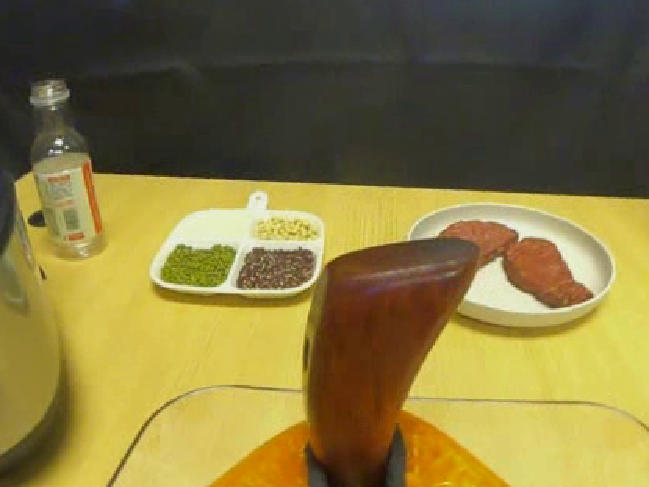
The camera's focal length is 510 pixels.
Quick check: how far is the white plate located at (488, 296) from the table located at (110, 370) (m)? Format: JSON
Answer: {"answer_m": 0.331}
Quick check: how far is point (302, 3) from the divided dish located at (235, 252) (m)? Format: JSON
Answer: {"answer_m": 0.414}
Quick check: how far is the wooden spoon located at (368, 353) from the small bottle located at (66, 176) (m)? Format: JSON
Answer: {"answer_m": 0.449}
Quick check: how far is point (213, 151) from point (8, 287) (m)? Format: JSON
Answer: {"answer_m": 0.545}
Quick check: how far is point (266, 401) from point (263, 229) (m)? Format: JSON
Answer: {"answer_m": 0.251}
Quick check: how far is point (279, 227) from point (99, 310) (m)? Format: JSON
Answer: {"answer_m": 0.218}
